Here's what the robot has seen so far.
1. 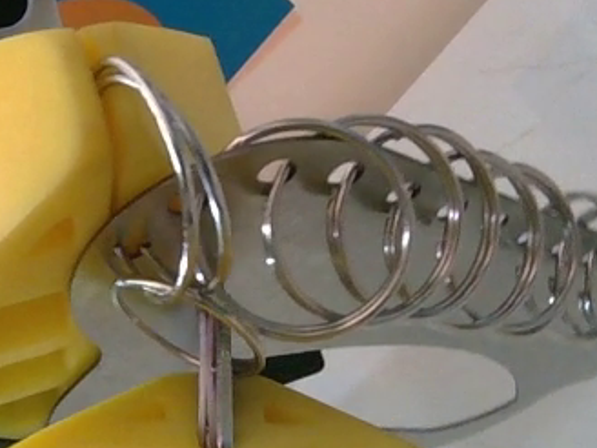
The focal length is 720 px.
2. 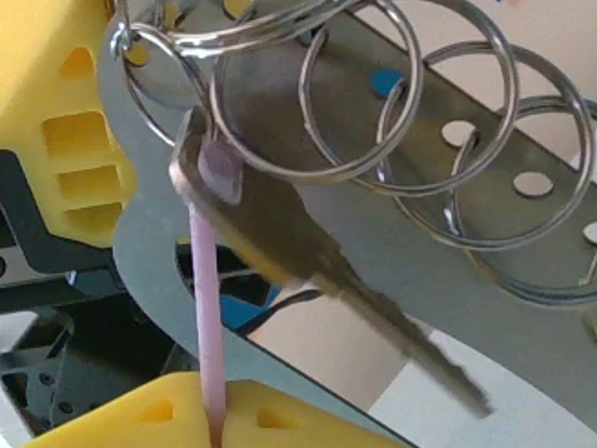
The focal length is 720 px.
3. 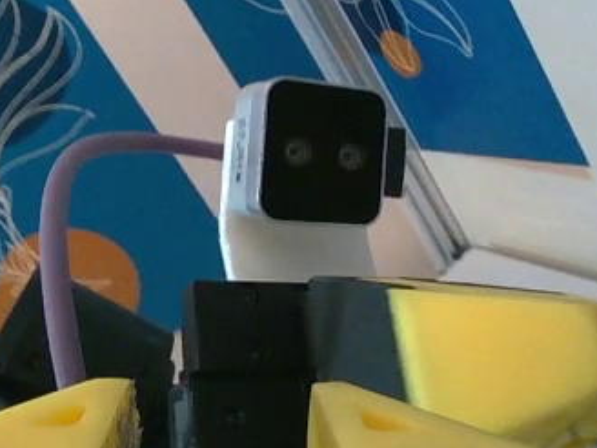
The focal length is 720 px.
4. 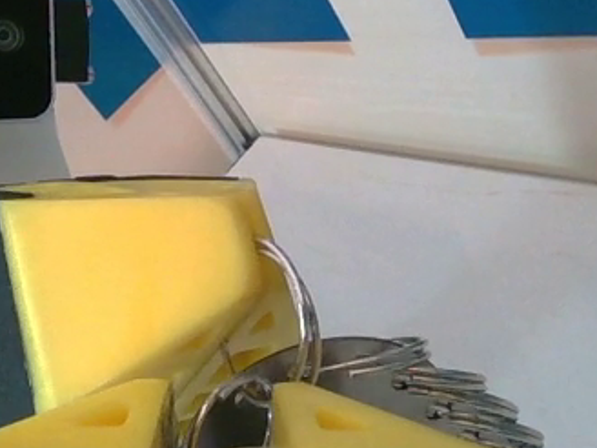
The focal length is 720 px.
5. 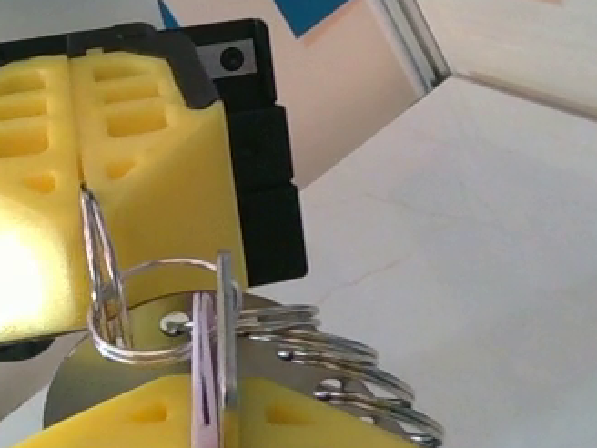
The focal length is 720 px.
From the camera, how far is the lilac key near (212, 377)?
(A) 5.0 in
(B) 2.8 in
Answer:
B
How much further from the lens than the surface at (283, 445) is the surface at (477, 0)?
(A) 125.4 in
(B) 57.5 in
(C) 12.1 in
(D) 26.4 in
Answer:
D
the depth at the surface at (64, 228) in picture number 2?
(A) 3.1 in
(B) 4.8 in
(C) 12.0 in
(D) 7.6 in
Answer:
B
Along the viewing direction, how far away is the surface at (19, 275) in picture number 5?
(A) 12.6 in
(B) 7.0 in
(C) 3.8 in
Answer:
C
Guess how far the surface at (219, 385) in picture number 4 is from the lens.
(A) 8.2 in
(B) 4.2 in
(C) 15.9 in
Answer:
B
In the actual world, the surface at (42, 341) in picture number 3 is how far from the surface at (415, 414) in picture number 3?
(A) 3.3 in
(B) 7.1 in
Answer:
B
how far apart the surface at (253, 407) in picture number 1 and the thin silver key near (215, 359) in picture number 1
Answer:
0.3 in
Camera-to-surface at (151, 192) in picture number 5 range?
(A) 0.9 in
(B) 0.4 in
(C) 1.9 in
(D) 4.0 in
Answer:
D
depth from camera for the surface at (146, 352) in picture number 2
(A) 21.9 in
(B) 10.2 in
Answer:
B
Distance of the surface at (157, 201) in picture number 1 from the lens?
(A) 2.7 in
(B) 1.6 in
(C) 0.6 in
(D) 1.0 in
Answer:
A
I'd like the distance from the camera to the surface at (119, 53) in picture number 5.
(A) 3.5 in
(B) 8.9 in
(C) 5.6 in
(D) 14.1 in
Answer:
C
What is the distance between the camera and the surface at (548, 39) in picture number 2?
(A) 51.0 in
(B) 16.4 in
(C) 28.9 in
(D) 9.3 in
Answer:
C
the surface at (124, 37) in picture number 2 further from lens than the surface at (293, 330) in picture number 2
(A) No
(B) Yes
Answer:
A
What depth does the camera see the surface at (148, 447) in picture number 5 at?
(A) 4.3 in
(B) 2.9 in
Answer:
B
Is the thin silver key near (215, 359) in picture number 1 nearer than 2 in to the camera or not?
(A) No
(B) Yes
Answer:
A
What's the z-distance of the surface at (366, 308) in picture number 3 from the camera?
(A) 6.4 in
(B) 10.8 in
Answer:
A
